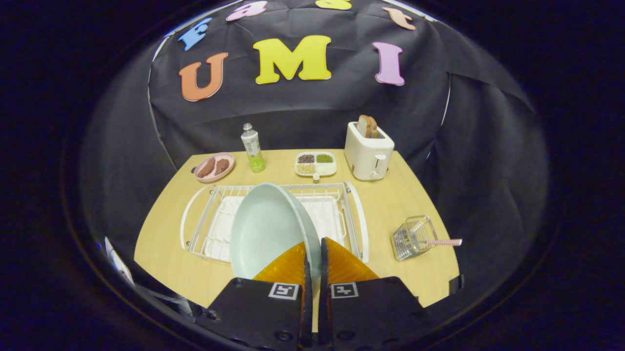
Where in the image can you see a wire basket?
[414, 238]

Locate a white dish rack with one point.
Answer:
(354, 214)

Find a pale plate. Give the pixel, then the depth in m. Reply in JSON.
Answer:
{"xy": [266, 229], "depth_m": 0.206}

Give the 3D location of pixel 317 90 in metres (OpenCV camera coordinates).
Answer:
(0.000, -0.474, 0.622)

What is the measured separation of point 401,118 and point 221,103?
0.957 m

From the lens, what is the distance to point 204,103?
1.887 ft

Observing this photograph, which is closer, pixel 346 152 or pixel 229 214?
pixel 229 214

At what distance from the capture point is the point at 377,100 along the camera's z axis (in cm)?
64.8

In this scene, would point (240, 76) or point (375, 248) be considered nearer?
point (375, 248)

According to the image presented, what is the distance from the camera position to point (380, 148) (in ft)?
1.512

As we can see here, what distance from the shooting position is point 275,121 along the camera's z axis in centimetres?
71.8

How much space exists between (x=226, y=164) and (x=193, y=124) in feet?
1.349

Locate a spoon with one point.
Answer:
(444, 242)

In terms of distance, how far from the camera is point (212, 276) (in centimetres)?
25.6

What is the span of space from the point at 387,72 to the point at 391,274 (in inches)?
35.94

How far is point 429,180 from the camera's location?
2.861ft

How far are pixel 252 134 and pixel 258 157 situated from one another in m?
0.113

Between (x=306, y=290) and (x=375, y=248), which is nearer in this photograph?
(x=306, y=290)

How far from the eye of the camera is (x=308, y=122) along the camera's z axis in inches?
28.76

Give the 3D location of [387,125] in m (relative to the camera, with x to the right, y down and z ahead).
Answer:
(0.383, -0.335, 0.742)

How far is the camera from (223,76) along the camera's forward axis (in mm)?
500
